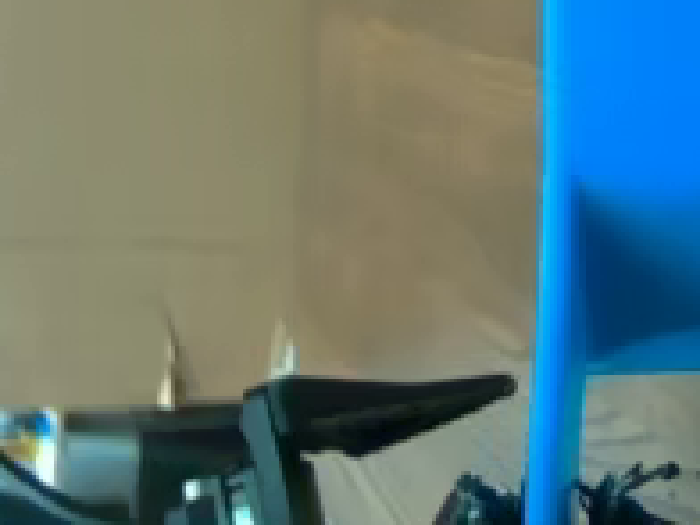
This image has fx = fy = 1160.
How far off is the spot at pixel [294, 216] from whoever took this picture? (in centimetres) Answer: 114.3 centimetres.
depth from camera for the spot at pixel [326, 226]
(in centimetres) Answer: 104.7 centimetres.
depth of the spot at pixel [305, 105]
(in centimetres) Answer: 111.0 centimetres.
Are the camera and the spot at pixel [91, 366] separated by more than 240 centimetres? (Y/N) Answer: N.
